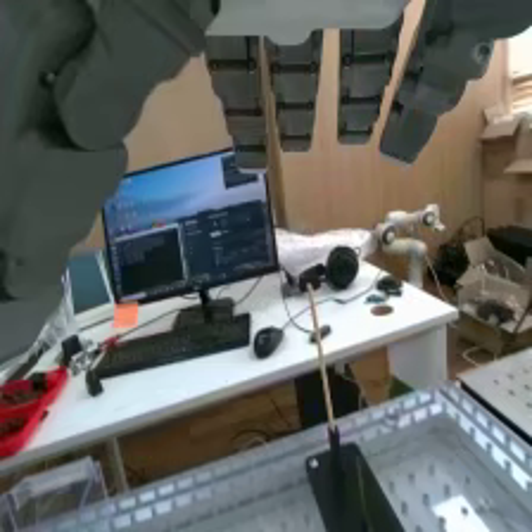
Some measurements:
Which object has the greater depth, the monitor at x=198, y=224 or the keyboard?
monitor
What is the length of the monitor at x=198, y=224 at its widest or tallest, whichever is longer? [cm] Digits only.
53.1
How far is the keyboard at x=188, y=343 away from the mouse at x=267, y=340? [cm] Digits only.
24.8
